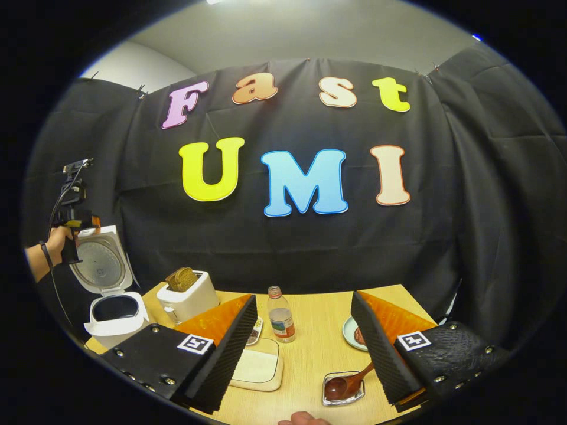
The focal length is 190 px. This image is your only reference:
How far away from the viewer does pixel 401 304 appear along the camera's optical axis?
19.89 inches

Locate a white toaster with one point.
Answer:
[189, 296]

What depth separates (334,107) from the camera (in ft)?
2.45

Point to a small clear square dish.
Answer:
(356, 396)

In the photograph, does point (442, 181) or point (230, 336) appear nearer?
point (230, 336)

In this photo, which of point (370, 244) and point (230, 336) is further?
point (370, 244)

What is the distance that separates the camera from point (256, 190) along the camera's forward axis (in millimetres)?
796

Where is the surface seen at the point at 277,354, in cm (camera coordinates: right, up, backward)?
(-2.7, -40.5, -35.6)

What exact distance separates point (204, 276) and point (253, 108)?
0.83 metres

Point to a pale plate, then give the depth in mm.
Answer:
(349,333), 422 mm

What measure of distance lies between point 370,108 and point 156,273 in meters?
1.45

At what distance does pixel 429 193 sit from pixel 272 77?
1025 mm

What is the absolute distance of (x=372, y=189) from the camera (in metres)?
0.74

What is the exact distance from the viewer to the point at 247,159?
0.79m

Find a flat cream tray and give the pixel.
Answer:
[257, 369]

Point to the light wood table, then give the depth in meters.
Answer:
[312,353], 0.370 meters

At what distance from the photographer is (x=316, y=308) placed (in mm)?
592

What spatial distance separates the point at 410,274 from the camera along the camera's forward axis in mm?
706

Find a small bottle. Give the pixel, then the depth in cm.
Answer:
(281, 321), 40.8 cm

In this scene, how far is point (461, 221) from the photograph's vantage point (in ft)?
1.96

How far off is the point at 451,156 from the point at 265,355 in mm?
1208

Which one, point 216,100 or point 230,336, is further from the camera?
point 216,100

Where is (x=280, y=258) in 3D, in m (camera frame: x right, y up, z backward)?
(-0.014, -0.226, -0.802)
